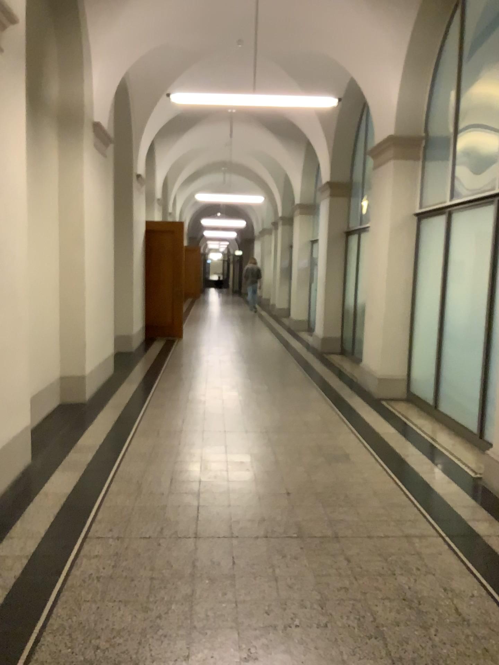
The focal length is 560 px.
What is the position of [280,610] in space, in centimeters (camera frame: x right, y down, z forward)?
(13, 125, 249)

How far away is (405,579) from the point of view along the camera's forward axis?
9.06 feet

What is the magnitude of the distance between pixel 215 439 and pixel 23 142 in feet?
8.95

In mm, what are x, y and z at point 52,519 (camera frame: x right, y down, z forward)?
(-1161, 1105, 3271)

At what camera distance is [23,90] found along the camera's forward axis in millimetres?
3721

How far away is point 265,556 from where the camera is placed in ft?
9.63

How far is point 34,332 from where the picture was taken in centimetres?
446

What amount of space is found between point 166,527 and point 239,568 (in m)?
0.60

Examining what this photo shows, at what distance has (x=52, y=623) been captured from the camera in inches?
92.3

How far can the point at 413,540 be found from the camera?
3152 mm

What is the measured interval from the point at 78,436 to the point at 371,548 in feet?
8.90

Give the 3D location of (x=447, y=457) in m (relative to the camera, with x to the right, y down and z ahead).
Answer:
(1.60, 1.03, 4.55)

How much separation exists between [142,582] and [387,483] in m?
1.97

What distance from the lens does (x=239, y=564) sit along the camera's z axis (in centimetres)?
285

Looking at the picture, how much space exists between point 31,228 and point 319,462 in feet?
10.4

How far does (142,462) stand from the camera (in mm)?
4223

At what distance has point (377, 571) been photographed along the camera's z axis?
2.82 m
